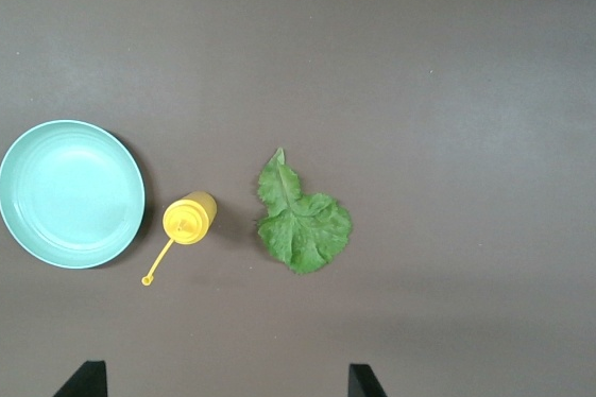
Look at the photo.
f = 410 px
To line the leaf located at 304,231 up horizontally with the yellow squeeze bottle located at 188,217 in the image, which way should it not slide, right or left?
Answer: right
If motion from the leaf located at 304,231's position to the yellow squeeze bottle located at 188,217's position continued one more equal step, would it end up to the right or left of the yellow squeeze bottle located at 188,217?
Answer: left
